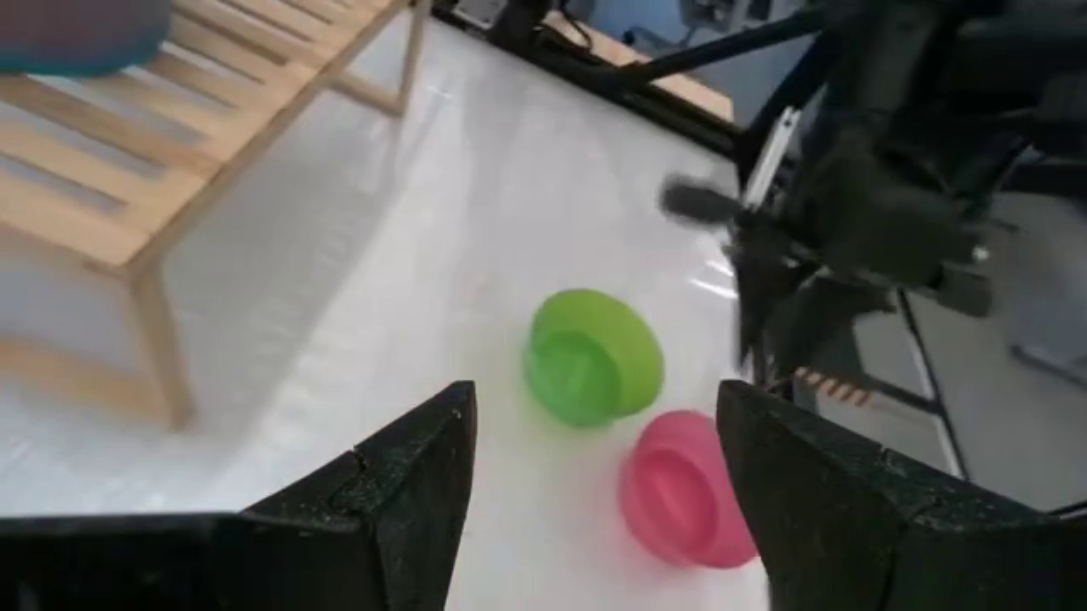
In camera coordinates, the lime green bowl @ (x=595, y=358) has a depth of 493 mm.
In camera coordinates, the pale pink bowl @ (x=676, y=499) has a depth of 445 mm.
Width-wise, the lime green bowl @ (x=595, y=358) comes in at 114 mm.
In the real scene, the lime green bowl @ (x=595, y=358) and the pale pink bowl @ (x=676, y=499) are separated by 135 mm, point to point.
